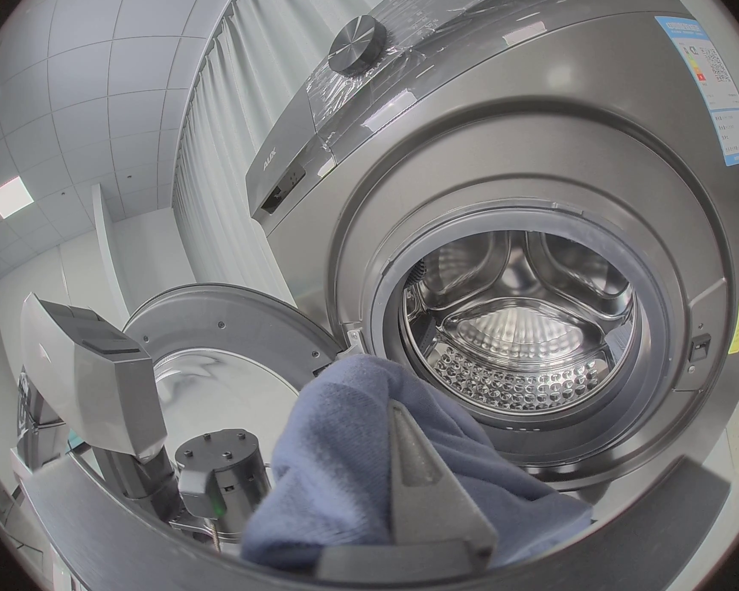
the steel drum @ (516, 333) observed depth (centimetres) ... 44.0
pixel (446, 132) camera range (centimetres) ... 13.8
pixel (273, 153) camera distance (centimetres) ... 25.0
